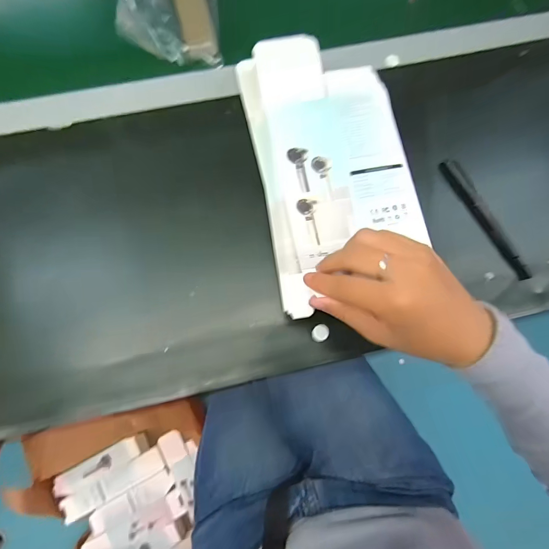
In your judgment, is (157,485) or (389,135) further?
(157,485)

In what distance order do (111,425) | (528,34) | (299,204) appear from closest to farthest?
(299,204) < (528,34) < (111,425)

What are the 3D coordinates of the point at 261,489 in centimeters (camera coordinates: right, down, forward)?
(-1.6, 26.4, 43.5)

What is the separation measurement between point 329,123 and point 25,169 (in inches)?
12.50

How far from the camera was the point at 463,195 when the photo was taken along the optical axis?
37.9cm

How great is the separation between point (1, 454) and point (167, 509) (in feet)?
1.42

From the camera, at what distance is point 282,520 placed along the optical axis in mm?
376

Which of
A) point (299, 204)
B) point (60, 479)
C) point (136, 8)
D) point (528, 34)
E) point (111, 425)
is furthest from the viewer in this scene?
point (111, 425)

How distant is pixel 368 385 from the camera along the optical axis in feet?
1.40

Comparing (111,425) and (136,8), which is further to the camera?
(111,425)

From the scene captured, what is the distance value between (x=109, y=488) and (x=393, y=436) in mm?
823

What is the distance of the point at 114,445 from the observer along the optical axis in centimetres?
92.4

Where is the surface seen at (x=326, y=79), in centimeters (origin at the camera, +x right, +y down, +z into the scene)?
(4.9, -18.6, 33.7)

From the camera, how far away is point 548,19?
1.397 ft

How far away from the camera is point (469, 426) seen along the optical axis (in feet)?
1.48

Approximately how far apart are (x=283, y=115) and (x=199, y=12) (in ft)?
0.62

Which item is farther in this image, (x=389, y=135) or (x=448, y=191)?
(x=448, y=191)

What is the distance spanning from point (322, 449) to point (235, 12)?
56.5 cm

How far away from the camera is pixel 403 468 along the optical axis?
0.42 m

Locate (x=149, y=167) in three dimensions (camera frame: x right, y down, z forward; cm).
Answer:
(-13.4, -11.4, 37.9)

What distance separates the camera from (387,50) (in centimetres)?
42.1

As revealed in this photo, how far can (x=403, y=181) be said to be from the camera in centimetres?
31.8

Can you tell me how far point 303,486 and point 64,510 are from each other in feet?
2.69
